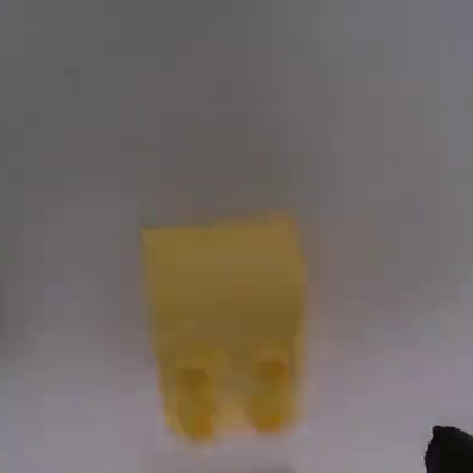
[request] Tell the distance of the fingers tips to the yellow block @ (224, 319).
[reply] 29mm, roughly.
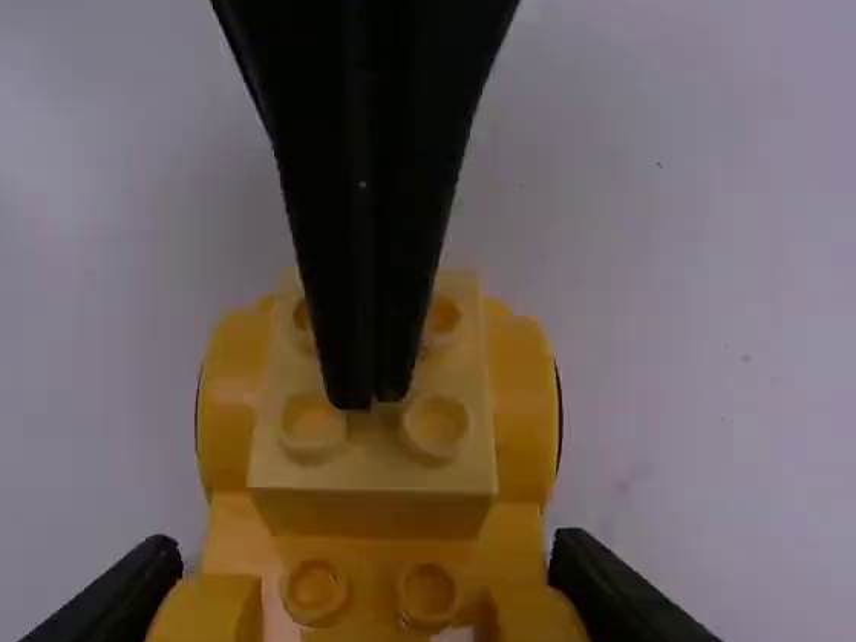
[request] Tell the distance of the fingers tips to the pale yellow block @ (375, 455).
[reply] 32mm, roughly.
